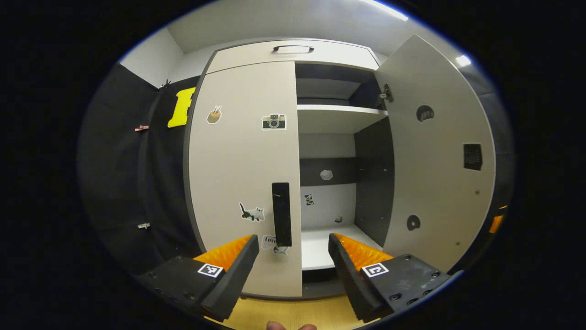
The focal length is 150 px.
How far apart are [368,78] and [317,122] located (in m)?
0.247

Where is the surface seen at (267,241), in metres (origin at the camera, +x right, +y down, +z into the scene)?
(-0.055, 0.185, 0.283)

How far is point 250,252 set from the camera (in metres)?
0.114

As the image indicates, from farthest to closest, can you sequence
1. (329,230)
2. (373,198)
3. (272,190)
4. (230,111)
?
(329,230), (373,198), (230,111), (272,190)

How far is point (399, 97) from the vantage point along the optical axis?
0.232 meters

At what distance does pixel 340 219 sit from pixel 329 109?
51.4 centimetres

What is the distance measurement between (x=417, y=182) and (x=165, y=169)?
108.0cm

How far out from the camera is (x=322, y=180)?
0.588 m

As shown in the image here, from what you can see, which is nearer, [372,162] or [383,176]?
[383,176]

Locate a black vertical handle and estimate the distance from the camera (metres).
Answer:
(282, 213), 0.247 metres

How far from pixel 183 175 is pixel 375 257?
0.378 meters

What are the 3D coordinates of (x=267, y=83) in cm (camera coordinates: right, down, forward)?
(-5.7, -21.9, 28.3)

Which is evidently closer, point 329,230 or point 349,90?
point 349,90

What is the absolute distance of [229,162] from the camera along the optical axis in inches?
11.04

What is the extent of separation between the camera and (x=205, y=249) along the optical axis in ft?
0.934

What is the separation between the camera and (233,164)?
0.281m

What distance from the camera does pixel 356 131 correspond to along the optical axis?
1.706 ft

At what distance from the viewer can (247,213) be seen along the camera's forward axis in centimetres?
28.2
